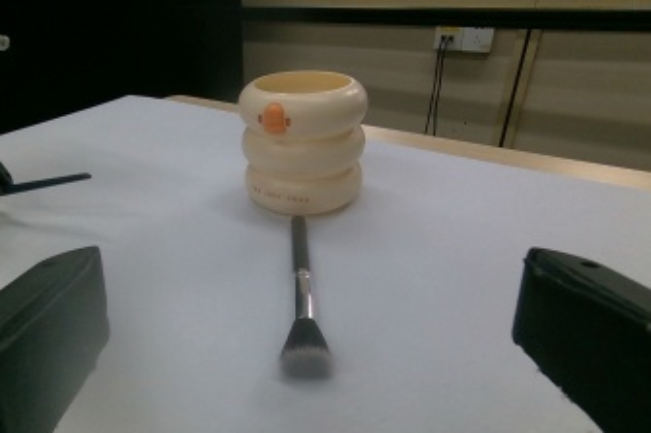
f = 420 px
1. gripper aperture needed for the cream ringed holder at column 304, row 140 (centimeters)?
9.6 centimeters.
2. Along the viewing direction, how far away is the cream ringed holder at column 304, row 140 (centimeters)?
31.2 centimeters.
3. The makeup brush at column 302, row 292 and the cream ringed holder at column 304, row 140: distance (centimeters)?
11.8 centimeters.
